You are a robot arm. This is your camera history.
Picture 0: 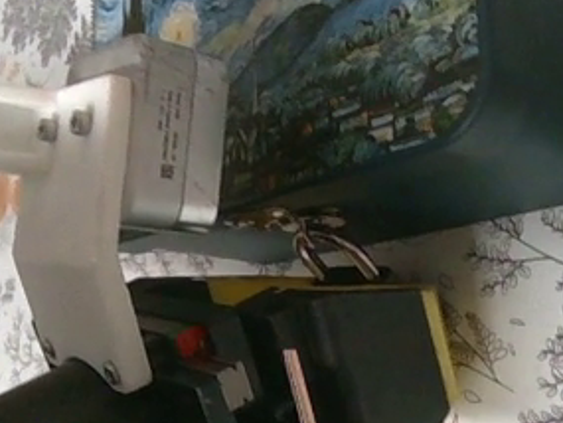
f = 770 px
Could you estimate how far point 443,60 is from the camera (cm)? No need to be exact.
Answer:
16 cm
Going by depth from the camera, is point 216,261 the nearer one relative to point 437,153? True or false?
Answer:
false
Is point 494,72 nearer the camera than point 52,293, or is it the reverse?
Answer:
point 494,72
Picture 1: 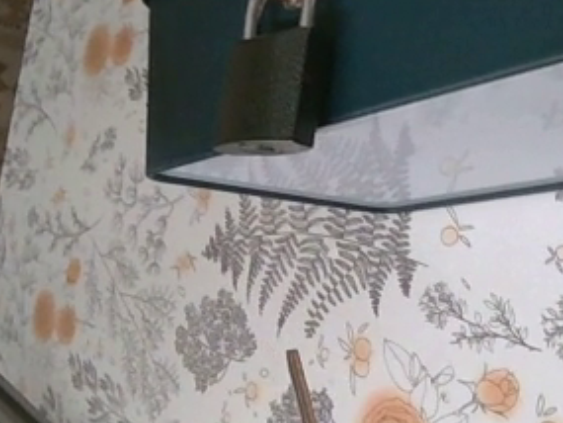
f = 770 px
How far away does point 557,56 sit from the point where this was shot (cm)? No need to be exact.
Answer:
14 cm
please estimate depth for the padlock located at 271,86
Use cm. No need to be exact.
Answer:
19 cm
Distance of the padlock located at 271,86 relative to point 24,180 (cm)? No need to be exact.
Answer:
52 cm
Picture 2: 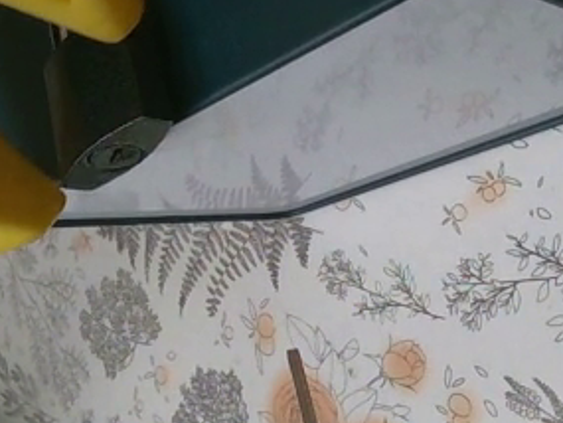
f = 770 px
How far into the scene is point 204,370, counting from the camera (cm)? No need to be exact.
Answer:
35 cm
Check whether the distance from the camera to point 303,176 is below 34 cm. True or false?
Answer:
true
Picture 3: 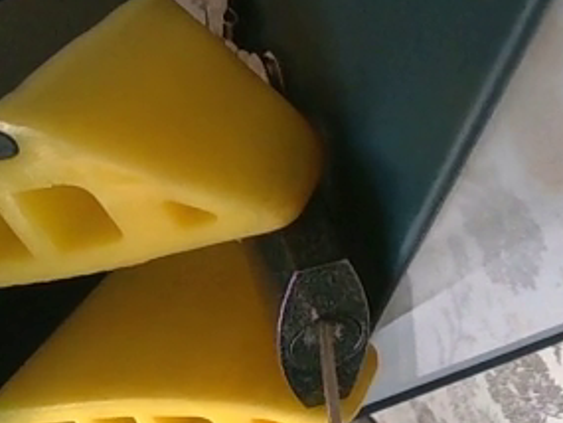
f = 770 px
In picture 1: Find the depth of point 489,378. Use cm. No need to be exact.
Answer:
29 cm
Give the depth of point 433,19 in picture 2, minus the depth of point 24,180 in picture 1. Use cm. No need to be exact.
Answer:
-53 cm
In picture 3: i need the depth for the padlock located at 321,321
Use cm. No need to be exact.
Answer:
10 cm
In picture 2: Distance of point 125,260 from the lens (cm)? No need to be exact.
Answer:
40 cm
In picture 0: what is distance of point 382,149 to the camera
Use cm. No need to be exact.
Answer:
17 cm
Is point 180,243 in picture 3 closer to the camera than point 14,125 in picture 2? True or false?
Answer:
true
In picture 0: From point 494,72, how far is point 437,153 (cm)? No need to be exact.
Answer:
2 cm
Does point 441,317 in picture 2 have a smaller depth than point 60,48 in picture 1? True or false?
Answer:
true
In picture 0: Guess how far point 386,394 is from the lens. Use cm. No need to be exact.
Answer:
19 cm
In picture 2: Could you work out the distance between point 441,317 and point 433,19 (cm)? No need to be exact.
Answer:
15 cm
